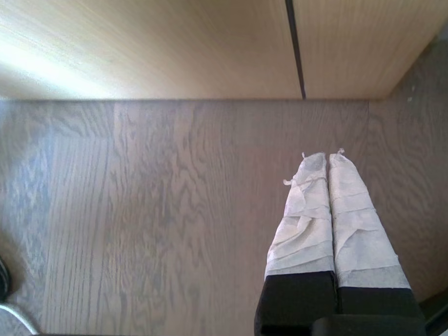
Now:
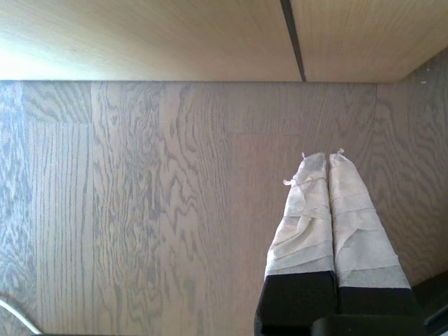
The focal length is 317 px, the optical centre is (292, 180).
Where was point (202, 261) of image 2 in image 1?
[207, 267]
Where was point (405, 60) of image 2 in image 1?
[389, 69]
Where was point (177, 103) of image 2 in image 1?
[191, 119]
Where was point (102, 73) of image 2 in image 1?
[127, 89]
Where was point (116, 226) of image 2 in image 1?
[127, 234]
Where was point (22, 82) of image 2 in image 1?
[54, 102]
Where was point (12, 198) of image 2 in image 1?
[32, 207]
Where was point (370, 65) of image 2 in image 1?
[360, 76]
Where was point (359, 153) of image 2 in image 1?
[355, 162]
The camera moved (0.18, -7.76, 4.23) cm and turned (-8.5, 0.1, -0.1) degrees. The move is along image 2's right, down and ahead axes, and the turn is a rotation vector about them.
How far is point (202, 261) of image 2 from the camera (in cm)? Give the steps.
In image 1: (207, 267)
Lens distortion: small
With the camera's turn undone = (207, 267) rotated by (8.5, -0.1, 0.1) degrees = (209, 218)
Parallax in y = 218 - 261 = -43 px
Pixels from centre = 218 - 180 = 38 px
Depth = (focal length × move down - pixels from centre × move ahead) / parallax = (317 × (-7.76) - 38 × 4.23) / (-43) = (-2459.92 - 160.74) / (-43) = -2620.66 / (-43) = 60.9 cm
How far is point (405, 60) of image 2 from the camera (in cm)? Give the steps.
In image 1: (389, 69)
Lens distortion: small
With the camera's turn undone = (389, 69) rotated by (8.5, -0.1, 0.1) degrees = (395, 13)
Parallax in y = 13 - 60 = -47 px
Pixels from centre = 13 - 180 = -167 px
Depth = (focal length × move down - pixels from centre × move ahead) / parallax = (317 × (-7.76) - (-167) × 4.23) / (-47) = (-2459.92 - (-706.41)) / (-47) = -1753.51 / (-47) = 37.3 cm
